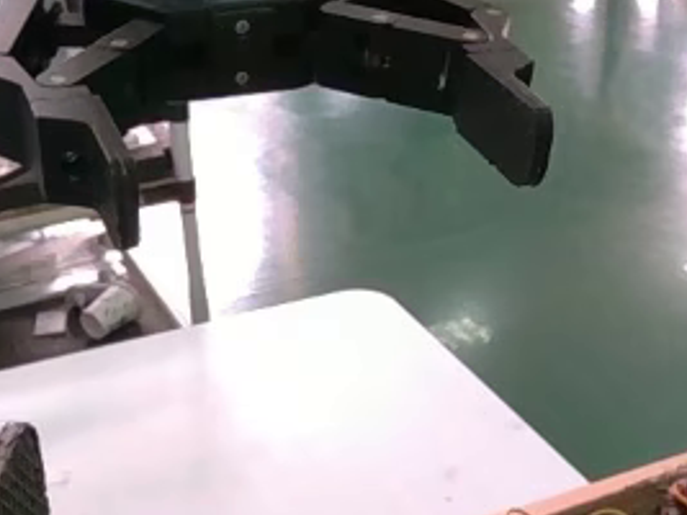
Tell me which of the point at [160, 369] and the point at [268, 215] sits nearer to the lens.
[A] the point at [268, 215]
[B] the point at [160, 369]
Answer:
B
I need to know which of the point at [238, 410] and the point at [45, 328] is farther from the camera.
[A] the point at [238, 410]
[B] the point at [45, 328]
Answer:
B
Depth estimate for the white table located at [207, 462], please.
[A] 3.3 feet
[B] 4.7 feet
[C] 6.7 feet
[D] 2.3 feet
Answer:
A
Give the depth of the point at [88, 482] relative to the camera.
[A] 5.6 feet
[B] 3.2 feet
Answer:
B
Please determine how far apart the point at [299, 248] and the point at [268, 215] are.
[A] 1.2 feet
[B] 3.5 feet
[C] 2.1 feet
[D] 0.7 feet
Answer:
D
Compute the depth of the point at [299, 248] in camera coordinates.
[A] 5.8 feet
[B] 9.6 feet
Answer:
B
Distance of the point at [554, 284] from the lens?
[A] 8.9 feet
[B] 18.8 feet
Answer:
A
